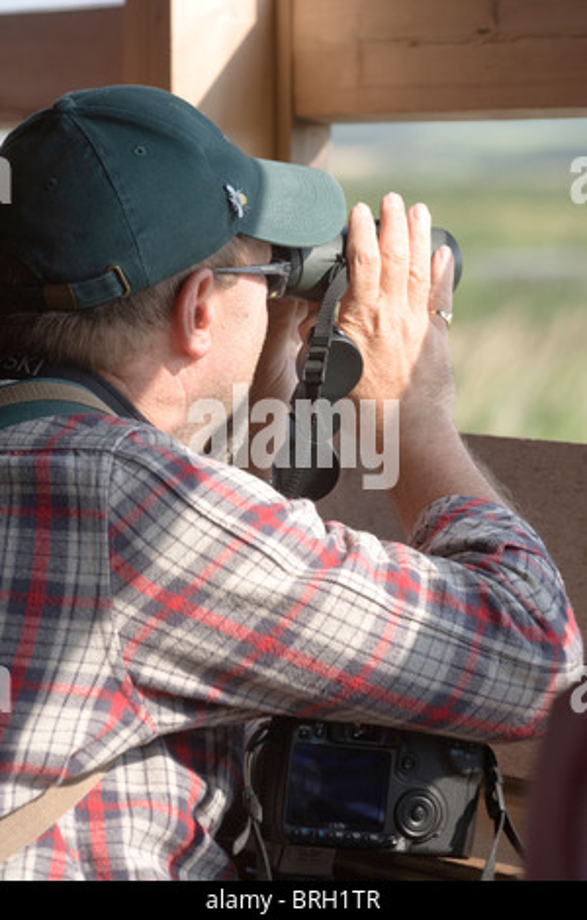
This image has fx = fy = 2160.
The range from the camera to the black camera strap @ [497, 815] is 1.40 metres.
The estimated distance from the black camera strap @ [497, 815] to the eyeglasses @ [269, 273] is 0.41 metres.
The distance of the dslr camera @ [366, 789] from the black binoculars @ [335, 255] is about 0.40 metres.
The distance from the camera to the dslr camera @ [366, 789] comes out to 1.42 metres.
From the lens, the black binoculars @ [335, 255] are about 1.57 metres away.
